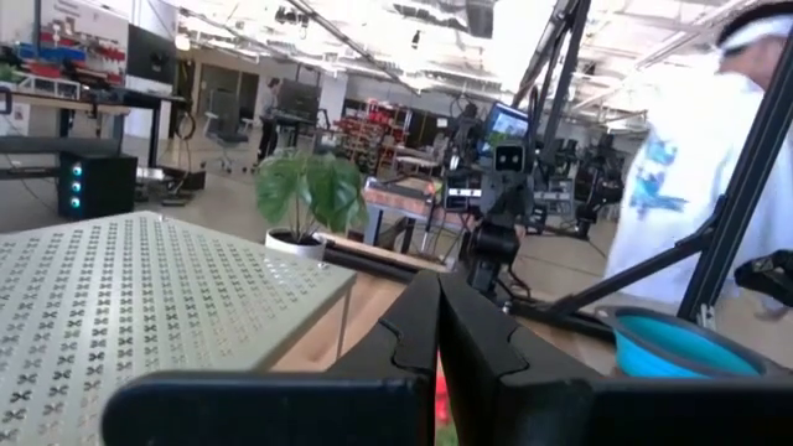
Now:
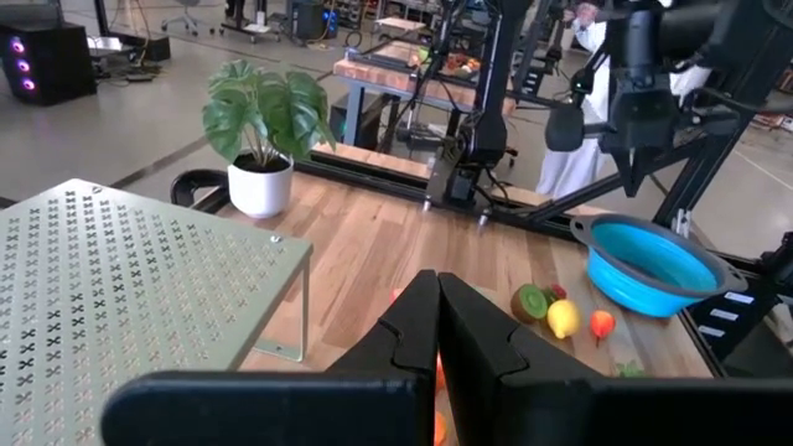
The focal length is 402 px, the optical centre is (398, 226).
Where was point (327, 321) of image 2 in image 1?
hidden
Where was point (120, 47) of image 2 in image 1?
[162, 177]
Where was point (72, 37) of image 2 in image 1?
[126, 165]
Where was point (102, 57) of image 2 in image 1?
[144, 184]
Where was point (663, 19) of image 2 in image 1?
moved
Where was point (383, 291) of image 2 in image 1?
hidden
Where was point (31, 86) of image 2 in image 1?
[77, 203]
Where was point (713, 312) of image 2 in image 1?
hidden
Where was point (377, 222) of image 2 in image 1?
hidden
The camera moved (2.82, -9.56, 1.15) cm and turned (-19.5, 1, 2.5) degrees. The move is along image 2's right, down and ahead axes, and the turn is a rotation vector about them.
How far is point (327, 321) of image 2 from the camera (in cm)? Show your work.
Match in image 1: hidden, so can't triangulate
Depth by eye ≈ 48.0 cm
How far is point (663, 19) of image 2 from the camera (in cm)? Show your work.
Match in image 1: it moved, so can't triangulate
Depth by eye ≈ 38.2 cm
